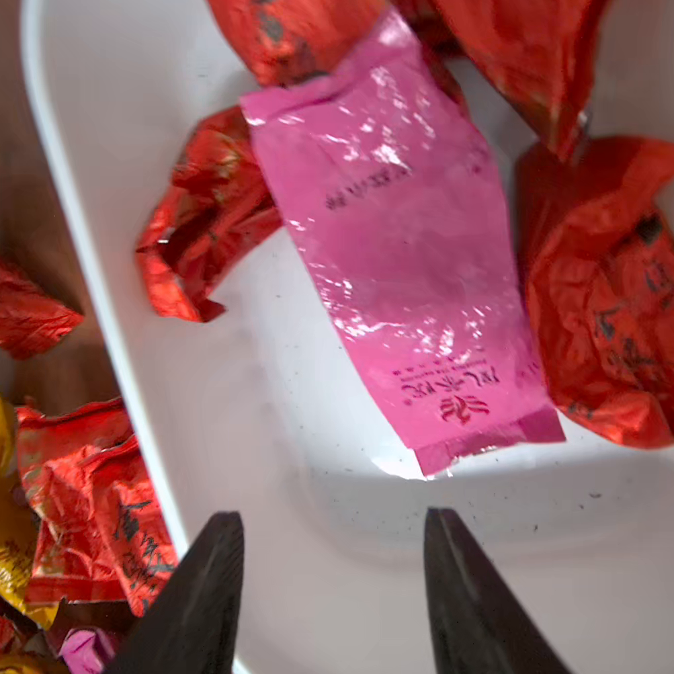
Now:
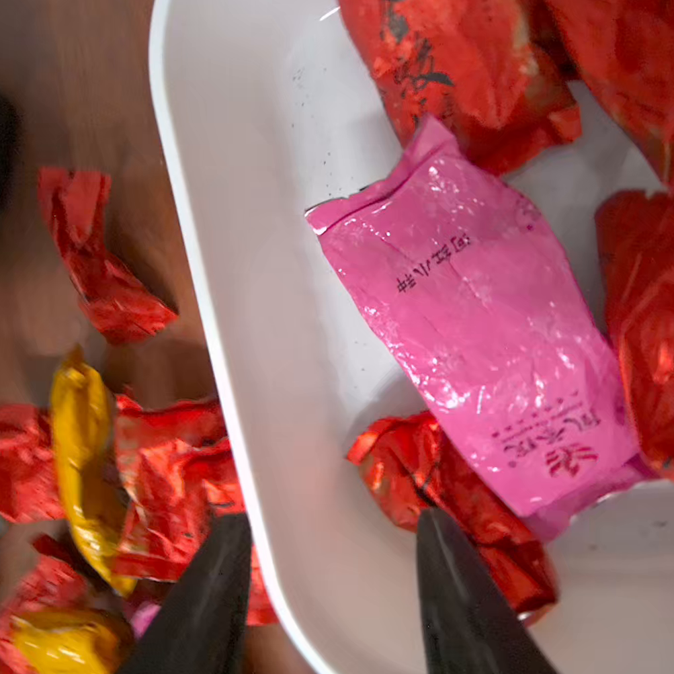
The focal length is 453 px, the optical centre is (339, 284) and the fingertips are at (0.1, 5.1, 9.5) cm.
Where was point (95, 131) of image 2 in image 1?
out of view
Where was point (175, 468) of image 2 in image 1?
[86, 477]
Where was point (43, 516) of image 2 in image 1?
out of view
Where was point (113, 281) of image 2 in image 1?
[4, 286]
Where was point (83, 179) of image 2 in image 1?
out of view
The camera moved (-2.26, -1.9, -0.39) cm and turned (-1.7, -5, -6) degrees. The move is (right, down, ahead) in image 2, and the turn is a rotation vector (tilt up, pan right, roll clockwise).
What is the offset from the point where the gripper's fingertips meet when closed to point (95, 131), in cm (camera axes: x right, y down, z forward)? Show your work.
Match in image 1: out of view, so can't triangulate
Depth: about 24.1 cm
Right of the camera: about -13.0 cm
Down from the camera: about -7.6 cm
From the fingertips = (right, down, depth) - fingertips = (-13.0, -7.6, 24.1) - (0.1, 5.1, 9.5) = (-13.1, -12.7, 14.6) cm
Would the fingertips close on that exact spot? no
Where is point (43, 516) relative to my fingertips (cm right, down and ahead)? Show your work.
Match in image 1: out of view, so can't triangulate
Depth: about 26.6 cm
Right of the camera: about -17.4 cm
Down from the camera: about 12.8 cm
From the fingertips = (right, down, depth) - fingertips = (-17.4, 12.8, 26.6) - (0.1, 5.1, 9.5) = (-17.5, 7.7, 17.1) cm
Would the fingertips close on that exact spot? no
